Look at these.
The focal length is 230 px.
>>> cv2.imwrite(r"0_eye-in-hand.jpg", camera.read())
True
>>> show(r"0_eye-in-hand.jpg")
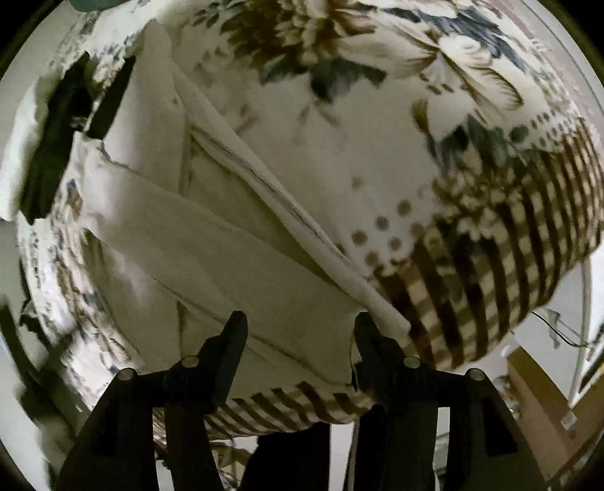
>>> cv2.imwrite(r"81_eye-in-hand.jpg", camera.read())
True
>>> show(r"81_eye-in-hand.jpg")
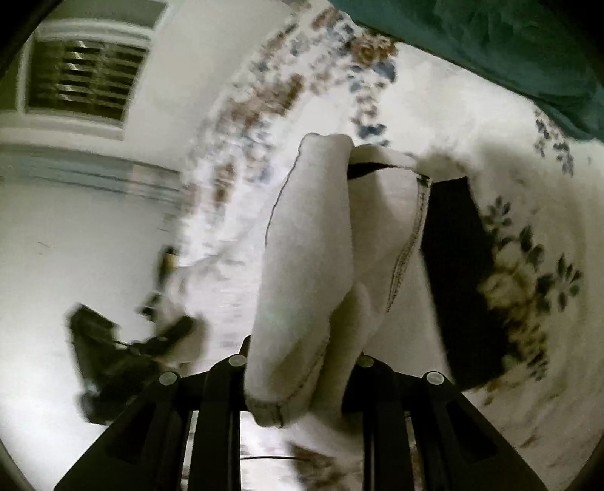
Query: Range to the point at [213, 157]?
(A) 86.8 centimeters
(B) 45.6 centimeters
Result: A
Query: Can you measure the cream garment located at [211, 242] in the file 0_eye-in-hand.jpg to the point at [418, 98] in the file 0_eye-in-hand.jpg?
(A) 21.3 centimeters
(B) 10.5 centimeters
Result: A
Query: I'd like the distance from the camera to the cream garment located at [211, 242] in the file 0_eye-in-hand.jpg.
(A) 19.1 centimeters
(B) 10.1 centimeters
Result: A
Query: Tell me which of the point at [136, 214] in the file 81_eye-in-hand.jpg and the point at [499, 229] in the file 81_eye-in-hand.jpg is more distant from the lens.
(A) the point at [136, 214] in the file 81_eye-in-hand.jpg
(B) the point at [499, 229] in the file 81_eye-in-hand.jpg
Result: A
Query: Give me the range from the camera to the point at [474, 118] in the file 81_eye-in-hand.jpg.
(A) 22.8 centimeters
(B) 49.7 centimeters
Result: A
